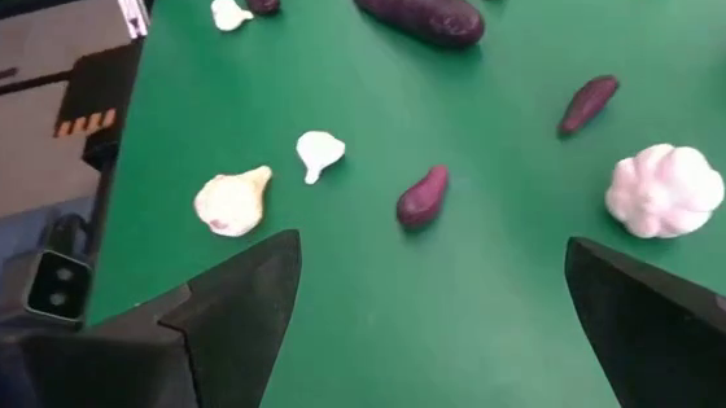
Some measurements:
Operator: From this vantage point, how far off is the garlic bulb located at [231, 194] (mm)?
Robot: 290
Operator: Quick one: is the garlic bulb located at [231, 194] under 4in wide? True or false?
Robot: true
